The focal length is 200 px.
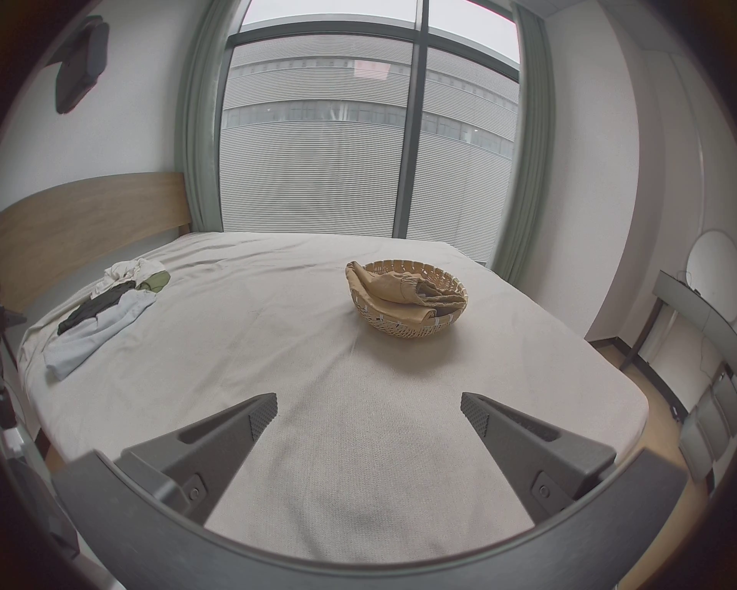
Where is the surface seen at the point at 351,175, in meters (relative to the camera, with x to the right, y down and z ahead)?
(-0.111, -0.855, 1.284)

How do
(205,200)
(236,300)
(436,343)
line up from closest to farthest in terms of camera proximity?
(436,343)
(236,300)
(205,200)

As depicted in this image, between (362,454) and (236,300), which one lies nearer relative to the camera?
(362,454)

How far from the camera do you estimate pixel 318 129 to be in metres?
1.109

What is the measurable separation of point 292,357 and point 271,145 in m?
1.520

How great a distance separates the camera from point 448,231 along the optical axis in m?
1.410

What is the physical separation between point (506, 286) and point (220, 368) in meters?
0.963

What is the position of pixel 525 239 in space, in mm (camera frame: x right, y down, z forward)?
(1254, -450, 1286)

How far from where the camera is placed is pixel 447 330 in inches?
16.91

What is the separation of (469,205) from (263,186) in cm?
154.1

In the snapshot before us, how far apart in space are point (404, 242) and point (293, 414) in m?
1.195

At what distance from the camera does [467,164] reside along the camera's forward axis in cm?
119.5

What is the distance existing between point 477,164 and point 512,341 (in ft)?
4.652

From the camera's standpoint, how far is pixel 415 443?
21.0 centimetres

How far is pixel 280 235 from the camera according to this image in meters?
1.169

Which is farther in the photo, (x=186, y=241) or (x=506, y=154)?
(x=506, y=154)

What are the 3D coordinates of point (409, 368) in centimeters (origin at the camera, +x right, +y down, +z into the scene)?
(7.2, 12.4, 32.4)

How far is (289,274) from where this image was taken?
24.97 inches

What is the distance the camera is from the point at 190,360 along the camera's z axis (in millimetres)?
281

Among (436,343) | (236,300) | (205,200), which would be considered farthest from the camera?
(205,200)

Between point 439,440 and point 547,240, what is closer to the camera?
point 439,440

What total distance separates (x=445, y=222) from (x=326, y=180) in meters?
0.924

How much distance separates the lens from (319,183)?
1.284m
